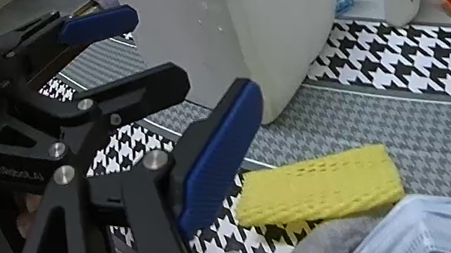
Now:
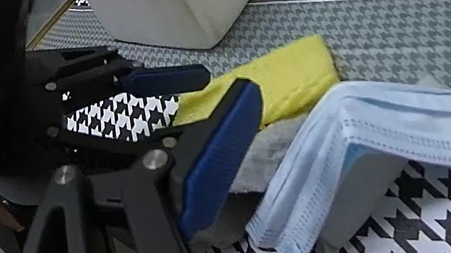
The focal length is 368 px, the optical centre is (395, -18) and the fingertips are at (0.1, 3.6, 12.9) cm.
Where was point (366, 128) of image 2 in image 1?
[436, 237]
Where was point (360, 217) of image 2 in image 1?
out of view
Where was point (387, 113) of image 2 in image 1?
[446, 222]
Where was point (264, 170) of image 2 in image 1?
out of view
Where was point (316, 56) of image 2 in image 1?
[384, 166]
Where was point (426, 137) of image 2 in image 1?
out of view
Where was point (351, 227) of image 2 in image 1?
out of view
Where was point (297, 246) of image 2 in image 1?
out of view
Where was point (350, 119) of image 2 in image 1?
[428, 230]
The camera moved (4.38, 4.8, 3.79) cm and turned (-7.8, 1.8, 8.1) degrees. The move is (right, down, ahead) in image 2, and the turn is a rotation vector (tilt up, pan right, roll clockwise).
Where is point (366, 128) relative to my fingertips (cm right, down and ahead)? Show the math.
Same point in image 1: (436, 237)
Lens distortion: too large to triangulate
Depth by eye ~ 13.0 cm
Right of the camera ~ -1.1 cm
Down from the camera ~ 5.5 cm
Offset = (right, down, depth) - fingertips = (-1.1, 5.5, 13.0) - (0.1, 3.6, 12.9) = (-1.2, 1.9, 0.1) cm
Would closing now pinch that exact spot? maybe
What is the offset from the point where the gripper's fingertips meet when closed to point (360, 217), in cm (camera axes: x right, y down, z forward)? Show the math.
Same point in image 1: out of view, so can't triangulate
Depth by eye ~ 14.6 cm
Right of the camera ~ -1.6 cm
Down from the camera ~ 11.0 cm
Offset = (right, down, depth) - fingertips = (-1.6, 11.0, 14.6) - (0.1, 3.6, 12.9) = (-1.7, 7.4, 1.7) cm
Would closing now pinch that exact spot? no
